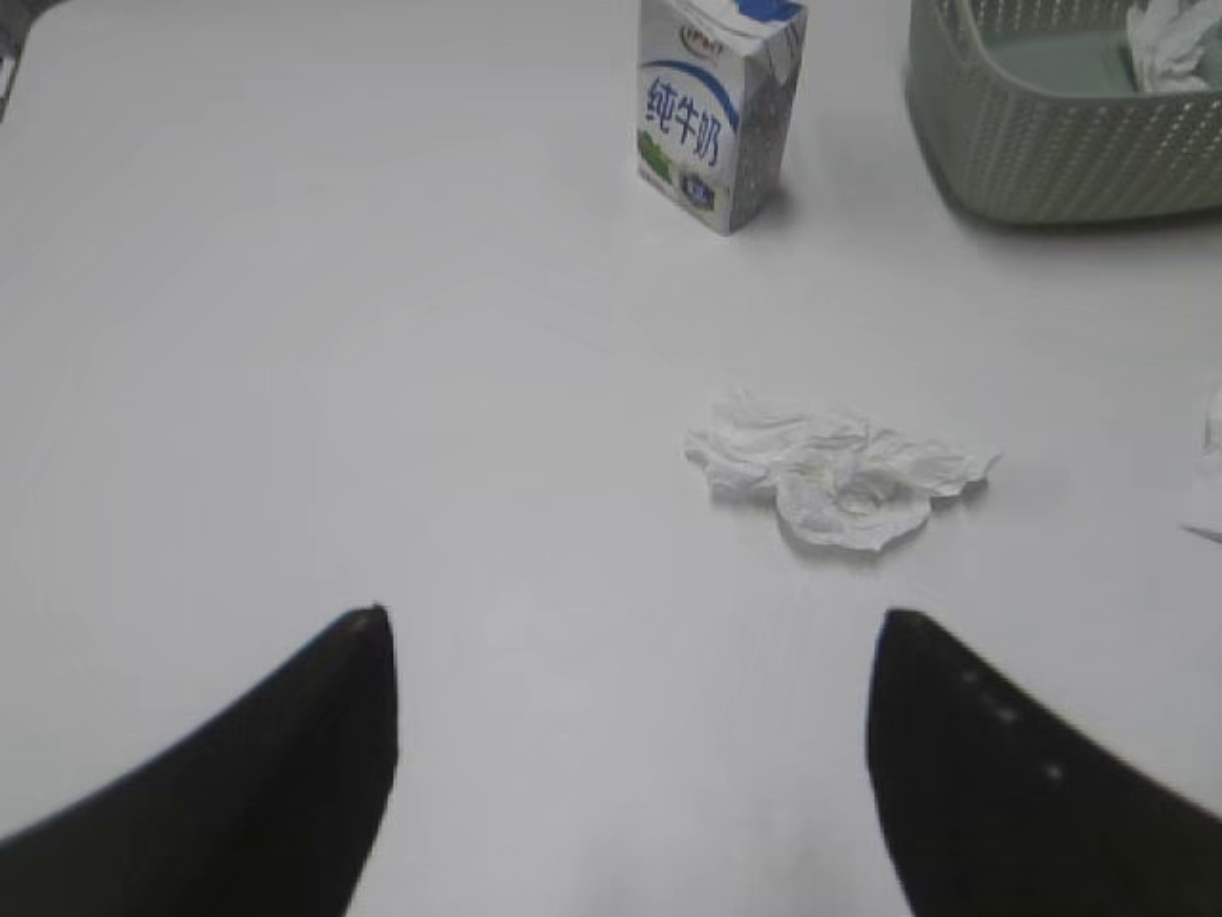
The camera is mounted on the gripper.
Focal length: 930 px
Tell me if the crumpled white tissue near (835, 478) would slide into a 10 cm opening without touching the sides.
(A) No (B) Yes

B

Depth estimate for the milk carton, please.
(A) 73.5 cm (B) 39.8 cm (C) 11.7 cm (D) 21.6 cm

B

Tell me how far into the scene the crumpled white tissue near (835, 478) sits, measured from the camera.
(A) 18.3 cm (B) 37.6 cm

B

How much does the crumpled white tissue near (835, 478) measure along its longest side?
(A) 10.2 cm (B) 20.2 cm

A

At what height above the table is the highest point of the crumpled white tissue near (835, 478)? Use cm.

2.5 cm

